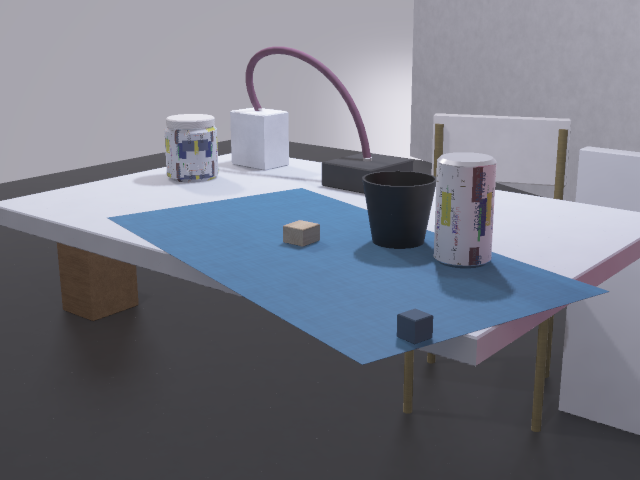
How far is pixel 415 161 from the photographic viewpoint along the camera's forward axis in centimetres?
638.4

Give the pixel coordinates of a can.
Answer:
[464,209]

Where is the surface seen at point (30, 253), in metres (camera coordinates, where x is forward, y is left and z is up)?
(4.222, 1.401, -0.065)

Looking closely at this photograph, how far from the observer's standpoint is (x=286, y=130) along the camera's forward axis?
1.530 m

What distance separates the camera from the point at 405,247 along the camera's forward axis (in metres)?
1.059

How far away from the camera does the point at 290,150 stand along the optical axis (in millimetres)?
6825

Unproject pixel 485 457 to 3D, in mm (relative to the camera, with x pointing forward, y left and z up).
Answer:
(2389, -453, -596)

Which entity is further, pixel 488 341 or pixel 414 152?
pixel 414 152

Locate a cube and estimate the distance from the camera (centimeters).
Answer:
(414, 326), 77.2 centimeters

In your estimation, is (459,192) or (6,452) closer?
(459,192)

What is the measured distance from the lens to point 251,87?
1510mm

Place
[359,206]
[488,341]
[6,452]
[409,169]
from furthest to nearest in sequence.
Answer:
[6,452]
[409,169]
[359,206]
[488,341]

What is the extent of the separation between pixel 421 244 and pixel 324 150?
5.791 metres

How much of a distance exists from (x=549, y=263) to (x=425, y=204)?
160 mm

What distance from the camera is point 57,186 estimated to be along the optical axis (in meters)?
5.629

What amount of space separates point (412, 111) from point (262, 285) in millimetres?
5673

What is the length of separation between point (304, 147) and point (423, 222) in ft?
19.489

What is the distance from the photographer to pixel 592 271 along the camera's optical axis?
99.1cm

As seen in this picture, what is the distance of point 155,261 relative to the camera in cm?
106.6
